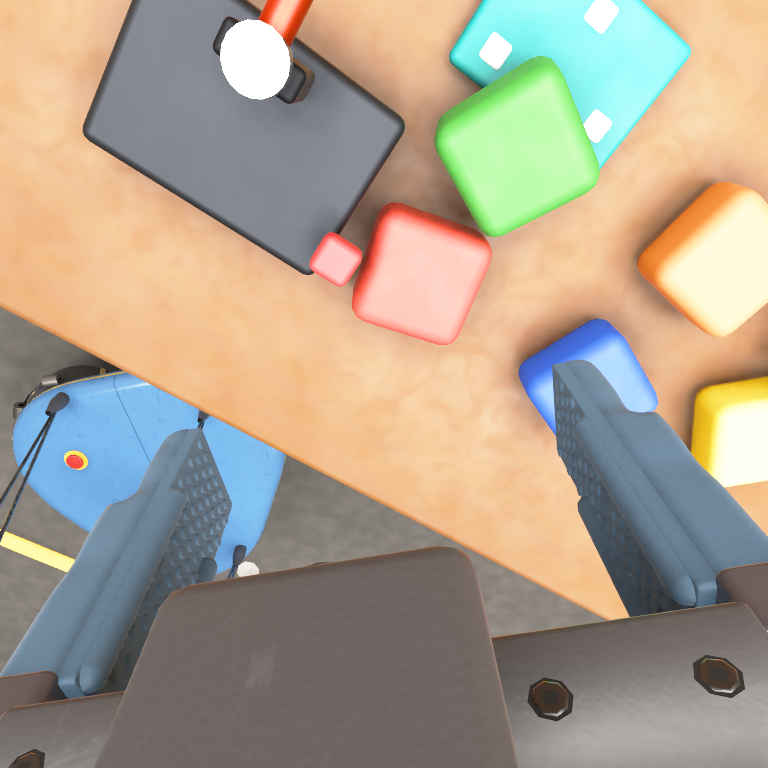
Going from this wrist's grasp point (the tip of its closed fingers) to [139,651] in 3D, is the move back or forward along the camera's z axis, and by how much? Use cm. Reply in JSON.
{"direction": "back", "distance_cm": 5.1}

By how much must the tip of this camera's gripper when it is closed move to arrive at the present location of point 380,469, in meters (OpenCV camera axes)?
(-0.003, 0.070, 0.408)

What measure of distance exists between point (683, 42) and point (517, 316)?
0.729 feet

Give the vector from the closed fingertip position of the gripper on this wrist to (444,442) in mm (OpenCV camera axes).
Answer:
(60, 42, 394)

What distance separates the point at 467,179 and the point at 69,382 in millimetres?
1005

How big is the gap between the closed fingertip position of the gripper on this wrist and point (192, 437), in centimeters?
5.1

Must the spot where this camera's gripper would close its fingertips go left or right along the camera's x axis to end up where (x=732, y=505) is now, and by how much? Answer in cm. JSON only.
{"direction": "right", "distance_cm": 5.8}

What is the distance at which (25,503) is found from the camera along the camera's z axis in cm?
155.7

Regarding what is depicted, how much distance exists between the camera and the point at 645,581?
0.102 m

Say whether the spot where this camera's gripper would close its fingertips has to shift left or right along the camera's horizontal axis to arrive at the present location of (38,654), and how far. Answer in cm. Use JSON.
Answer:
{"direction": "left", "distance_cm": 5.6}

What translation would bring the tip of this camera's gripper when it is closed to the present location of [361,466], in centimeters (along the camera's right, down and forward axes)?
(-2.2, 6.7, 40.6)

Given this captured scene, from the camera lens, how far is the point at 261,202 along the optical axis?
1.294ft

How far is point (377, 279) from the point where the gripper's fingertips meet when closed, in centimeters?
27.6

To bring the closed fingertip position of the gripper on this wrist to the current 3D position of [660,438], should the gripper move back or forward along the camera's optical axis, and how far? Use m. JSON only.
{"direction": "back", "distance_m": 0.046}

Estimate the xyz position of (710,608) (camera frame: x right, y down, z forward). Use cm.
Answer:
(3.9, 2.7, 6.7)

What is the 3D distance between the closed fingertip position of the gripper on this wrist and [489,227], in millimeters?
288

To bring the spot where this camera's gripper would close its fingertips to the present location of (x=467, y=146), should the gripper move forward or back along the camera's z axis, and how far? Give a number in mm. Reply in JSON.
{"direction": "forward", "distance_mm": 212}

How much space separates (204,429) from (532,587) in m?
1.155

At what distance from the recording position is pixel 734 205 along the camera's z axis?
1.317ft

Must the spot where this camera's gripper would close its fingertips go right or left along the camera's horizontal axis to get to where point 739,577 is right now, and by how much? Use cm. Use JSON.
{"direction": "right", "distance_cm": 5.0}
